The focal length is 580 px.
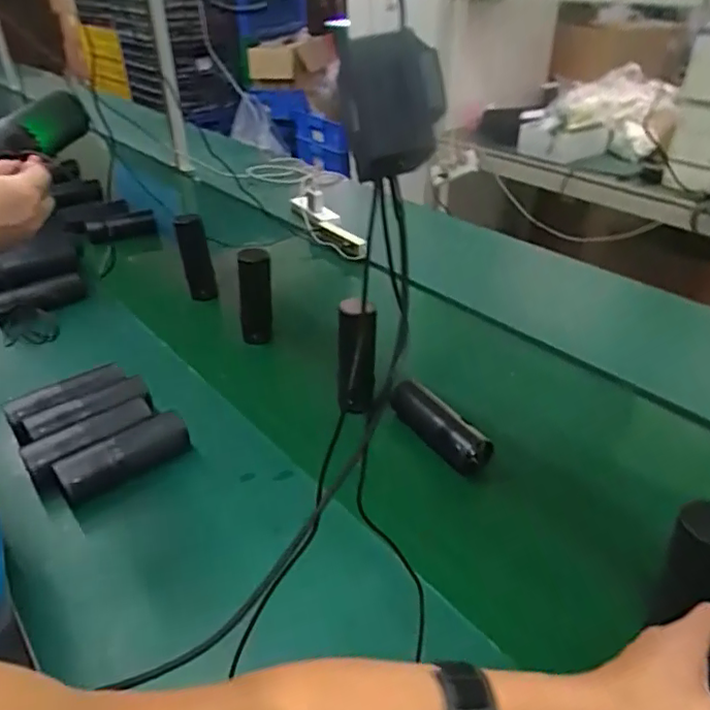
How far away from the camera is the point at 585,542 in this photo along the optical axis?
78.8cm

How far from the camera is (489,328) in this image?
1278 mm

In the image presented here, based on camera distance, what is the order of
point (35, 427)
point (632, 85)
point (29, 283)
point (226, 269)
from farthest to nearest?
1. point (632, 85)
2. point (226, 269)
3. point (29, 283)
4. point (35, 427)

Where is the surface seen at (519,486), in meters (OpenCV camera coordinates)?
(0.226, 0.181, 0.797)

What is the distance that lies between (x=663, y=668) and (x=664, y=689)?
1.3cm

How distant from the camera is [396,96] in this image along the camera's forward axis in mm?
376

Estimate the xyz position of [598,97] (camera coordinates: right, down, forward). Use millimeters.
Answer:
(778, -824, 1855)

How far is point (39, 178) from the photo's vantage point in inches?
21.29

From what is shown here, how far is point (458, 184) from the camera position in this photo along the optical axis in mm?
2159

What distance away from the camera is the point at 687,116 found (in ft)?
5.31

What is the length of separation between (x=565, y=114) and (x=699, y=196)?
54.6 cm

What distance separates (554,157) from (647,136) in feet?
0.95

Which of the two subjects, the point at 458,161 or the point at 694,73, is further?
the point at 458,161

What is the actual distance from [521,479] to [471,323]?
533 millimetres

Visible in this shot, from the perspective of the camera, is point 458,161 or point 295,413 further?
point 458,161

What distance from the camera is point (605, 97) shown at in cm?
186.6

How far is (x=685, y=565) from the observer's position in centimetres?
48.6

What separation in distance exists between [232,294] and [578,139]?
1.30 meters

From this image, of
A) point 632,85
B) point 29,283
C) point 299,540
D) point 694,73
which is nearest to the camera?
point 299,540

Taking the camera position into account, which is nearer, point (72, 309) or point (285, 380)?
point (72, 309)

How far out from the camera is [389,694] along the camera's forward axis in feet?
1.14

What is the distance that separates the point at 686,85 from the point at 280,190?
1.19 metres

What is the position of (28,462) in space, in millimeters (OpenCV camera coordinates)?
(-409, 135, 727)
